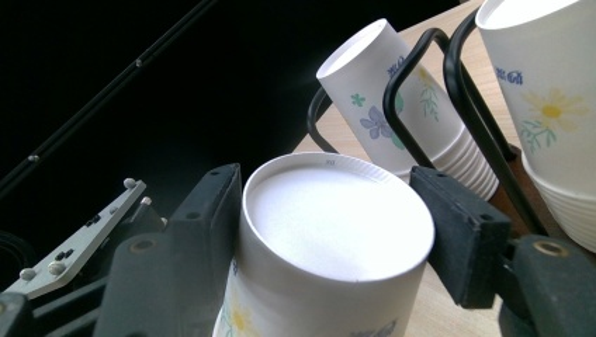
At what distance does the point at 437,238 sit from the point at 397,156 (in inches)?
4.54

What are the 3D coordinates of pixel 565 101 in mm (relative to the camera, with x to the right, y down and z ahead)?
(92, -23, 104)

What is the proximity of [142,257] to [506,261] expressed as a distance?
7.8cm

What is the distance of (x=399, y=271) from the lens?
0.069 metres

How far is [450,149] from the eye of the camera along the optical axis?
0.603 ft

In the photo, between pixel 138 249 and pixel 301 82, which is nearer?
pixel 138 249

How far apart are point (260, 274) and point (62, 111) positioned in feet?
4.029

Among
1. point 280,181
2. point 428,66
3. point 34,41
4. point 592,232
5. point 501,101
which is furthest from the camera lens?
point 34,41

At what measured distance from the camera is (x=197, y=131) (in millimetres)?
1149

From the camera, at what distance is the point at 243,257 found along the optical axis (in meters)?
0.078

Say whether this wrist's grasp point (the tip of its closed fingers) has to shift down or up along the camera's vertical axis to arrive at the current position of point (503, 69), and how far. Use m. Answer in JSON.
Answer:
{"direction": "up", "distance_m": 0.046}

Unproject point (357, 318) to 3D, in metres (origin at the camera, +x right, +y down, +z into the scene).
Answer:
(0.014, 0.034, 0.069)

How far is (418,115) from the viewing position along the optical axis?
17.7cm

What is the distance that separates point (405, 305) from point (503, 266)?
25 millimetres

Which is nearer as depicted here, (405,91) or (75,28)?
(405,91)

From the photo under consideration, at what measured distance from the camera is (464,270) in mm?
73

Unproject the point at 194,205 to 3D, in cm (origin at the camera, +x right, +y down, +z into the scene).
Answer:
(-2.4, 0.9, 7.2)

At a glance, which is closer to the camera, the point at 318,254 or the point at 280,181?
the point at 318,254

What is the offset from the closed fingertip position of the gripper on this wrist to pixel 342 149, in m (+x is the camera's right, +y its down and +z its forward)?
(0.056, -0.036, 0.326)

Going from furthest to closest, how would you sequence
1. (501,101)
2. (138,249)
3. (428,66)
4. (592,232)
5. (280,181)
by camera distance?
(428,66), (501,101), (592,232), (280,181), (138,249)

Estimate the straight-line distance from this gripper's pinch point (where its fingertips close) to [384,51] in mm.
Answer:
100

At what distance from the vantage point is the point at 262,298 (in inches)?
2.95

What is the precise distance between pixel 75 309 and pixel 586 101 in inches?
6.09

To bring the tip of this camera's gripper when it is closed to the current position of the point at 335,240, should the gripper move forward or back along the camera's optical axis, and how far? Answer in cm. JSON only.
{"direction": "back", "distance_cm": 3.3}

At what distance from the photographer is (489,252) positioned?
7.0 centimetres

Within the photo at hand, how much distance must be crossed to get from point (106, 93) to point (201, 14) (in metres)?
0.443

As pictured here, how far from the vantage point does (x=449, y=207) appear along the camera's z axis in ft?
0.257
